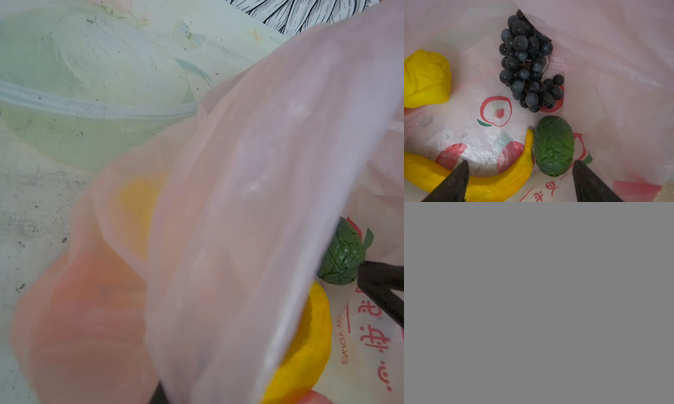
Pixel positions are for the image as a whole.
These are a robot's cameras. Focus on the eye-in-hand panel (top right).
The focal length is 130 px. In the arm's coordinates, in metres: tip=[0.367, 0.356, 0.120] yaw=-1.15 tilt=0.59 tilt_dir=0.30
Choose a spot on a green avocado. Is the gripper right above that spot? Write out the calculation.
Green avocado: at (554, 146)
Spot straight below the gripper: (517, 137)
Gap right in the picture ~ 0.043 m
Gap up in the picture ~ -0.001 m
Picture right, in the arm's axes = (cos(yaw), sin(yaw)) = (cos(-1.15), sin(-1.15)) = (0.408, -0.913)
Picture up, in the arm's axes = (-sin(yaw), cos(yaw)) = (0.913, 0.408)
Move = gap right * picture right + gap up * picture up = 0.043 * (0.408, -0.913) + (-0.001) * (0.913, 0.408) = (0.017, -0.040) m
Goal = tip + move = (0.367, 0.356) + (0.017, -0.040) = (0.384, 0.316) m
Length of the move = sqrt(0.017**2 + (-0.040)**2) = 0.043 m
Lined up (within 0.02 m)? 0.043 >= 0.02, so no
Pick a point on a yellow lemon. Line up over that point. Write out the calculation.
Yellow lemon: at (422, 77)
Spot straight below the gripper: (517, 137)
Gap right in the picture ~ -0.110 m
Gap up in the picture ~ 0.072 m
Picture right, in the arm's axes = (cos(yaw), sin(yaw)) = (cos(-1.15), sin(-1.15)) = (0.408, -0.913)
Picture up, in the arm's axes = (-sin(yaw), cos(yaw)) = (0.913, 0.408)
Move = gap right * picture right + gap up * picture up = -0.110 * (0.408, -0.913) + 0.072 * (0.913, 0.408) = (0.021, 0.130) m
Goal = tip + move = (0.367, 0.356) + (0.021, 0.130) = (0.388, 0.486) m
Length of the move = sqrt(0.021**2 + 0.130**2) = 0.132 m
Lined up already (within 0.02 m)? 0.132 >= 0.02, so no
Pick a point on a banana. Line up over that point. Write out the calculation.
Banana: at (481, 181)
Spot straight below the gripper: (517, 137)
Gap right in the picture ~ -0.049 m
Gap up in the picture ~ -0.053 m
Picture right, in the arm's axes = (cos(yaw), sin(yaw)) = (cos(-1.15), sin(-1.15)) = (0.408, -0.913)
Picture up, in the arm's axes = (-sin(yaw), cos(yaw)) = (0.913, 0.408)
Move = gap right * picture right + gap up * picture up = -0.049 * (0.408, -0.913) + (-0.053) * (0.913, 0.408) = (-0.068, 0.023) m
Goal = tip + move = (0.367, 0.356) + (-0.068, 0.023) = (0.299, 0.379) m
Length of the move = sqrt((-0.068)**2 + 0.023**2) = 0.072 m
Lined up already (within 0.02 m)? 0.072 >= 0.02, so no
